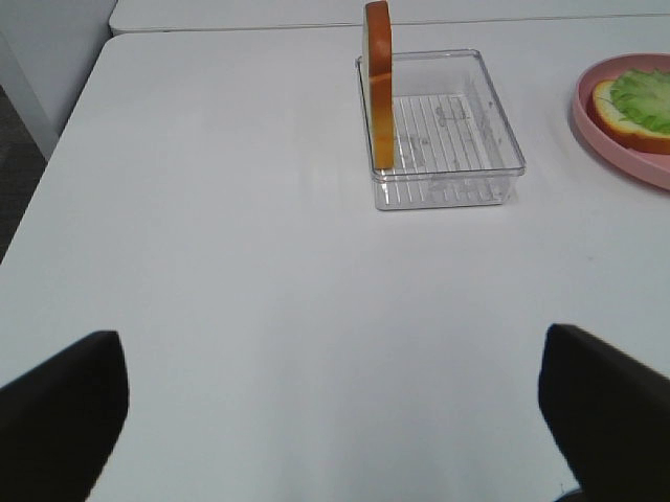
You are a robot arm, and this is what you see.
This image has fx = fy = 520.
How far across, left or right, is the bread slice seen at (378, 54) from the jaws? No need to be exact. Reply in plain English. Measured sideways from the fingers, the position of the bread slice seen at (378, 54) is 4 cm to the right.
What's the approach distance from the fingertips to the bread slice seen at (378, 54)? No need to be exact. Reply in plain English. Only counting the approach direction, the bread slice seen at (378, 54) is forward of the fingertip plane by 36 cm.
